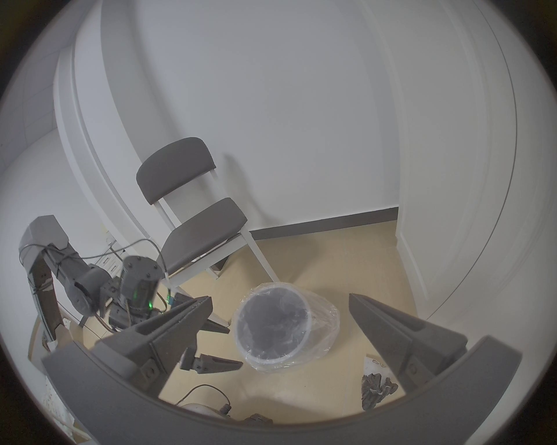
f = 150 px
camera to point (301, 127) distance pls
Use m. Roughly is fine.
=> 0.60 m
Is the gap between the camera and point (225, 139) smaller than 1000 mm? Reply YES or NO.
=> YES
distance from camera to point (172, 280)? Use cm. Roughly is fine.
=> 43 cm
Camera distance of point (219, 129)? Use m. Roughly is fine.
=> 0.68 m
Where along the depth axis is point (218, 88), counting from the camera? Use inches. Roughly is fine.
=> 21 in
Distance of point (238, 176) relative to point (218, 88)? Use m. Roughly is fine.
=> 0.48 m
